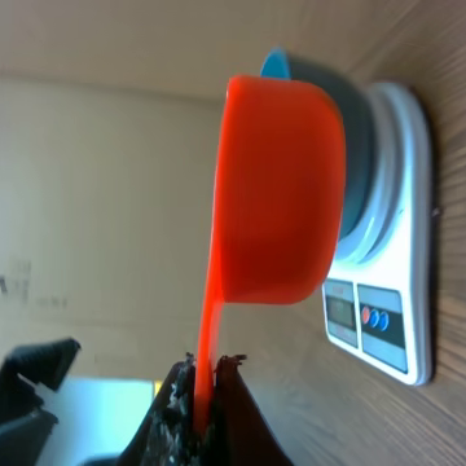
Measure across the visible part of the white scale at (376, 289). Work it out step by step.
Physical size ≈ 21.2 cm
Opposite edges: (377, 84), (377, 368)
Size in pixels = 368 − 84 = 284 px
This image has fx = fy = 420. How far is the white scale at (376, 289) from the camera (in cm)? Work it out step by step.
Distance from the camera = focal length × physical size ÷ size in pixels = 420 × 21.2 ÷ 284 = 31.4 cm
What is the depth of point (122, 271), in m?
1.152
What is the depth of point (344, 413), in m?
0.394
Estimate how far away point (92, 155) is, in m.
1.116
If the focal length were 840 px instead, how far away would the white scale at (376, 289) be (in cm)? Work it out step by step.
Distance from the camera = focal length × physical size ÷ size in pixels = 840 × 21.2 ÷ 284 = 62.7 cm
